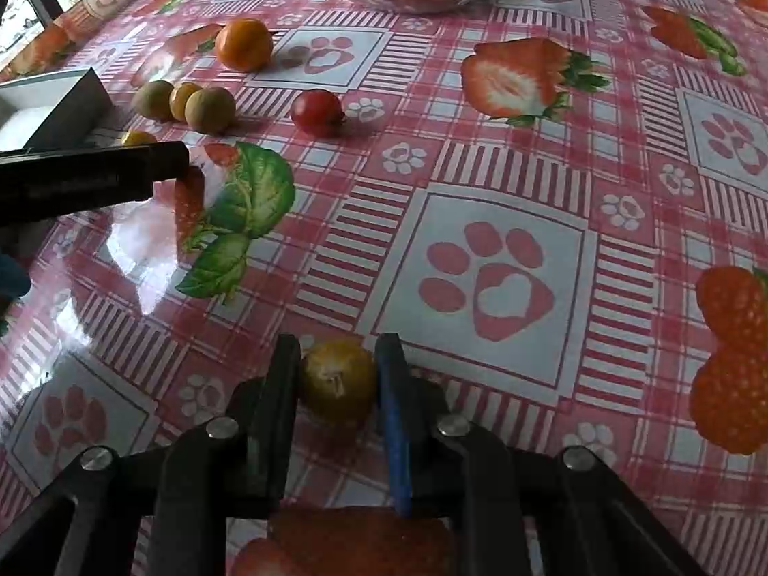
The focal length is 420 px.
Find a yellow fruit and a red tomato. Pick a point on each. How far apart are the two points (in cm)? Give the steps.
Yellow fruit: at (339, 381), depth: about 10.2 cm
Red tomato: at (316, 114), depth: about 18.0 cm
Offset across the image: about 9.3 cm
Depth offset = 18.0 - 10.2 = 7.8 cm
Straight-line distance = sqrt(offset across the image^2 + depth offset^2) = sqrt(9.3^2 + 7.8^2) = 12.1 cm
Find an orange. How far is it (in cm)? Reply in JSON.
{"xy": [244, 43], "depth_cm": 22.1}
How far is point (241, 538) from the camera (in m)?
0.105
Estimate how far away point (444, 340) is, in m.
0.128
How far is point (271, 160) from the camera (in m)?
0.191
